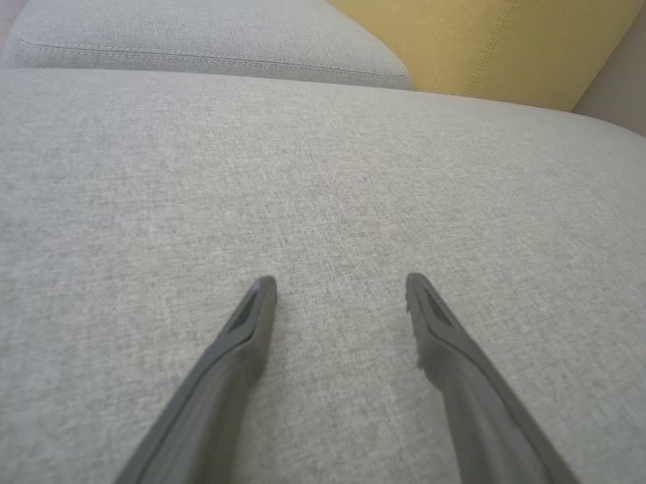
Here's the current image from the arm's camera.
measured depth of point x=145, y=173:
138 millimeters
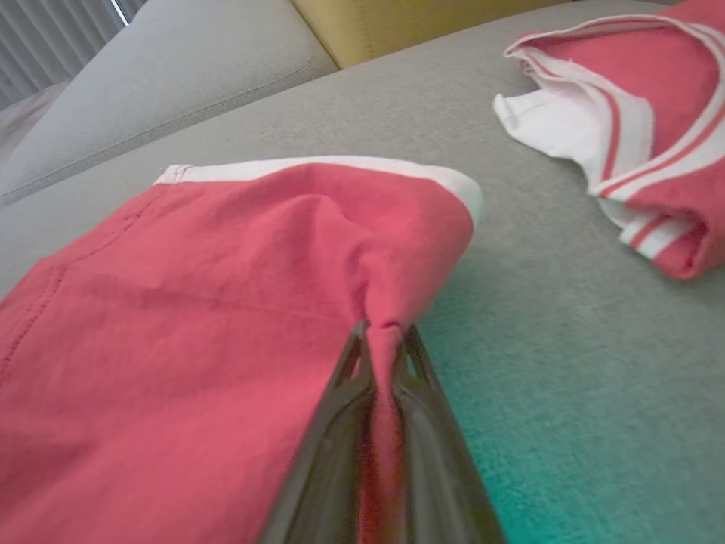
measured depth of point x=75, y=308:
122 millimeters
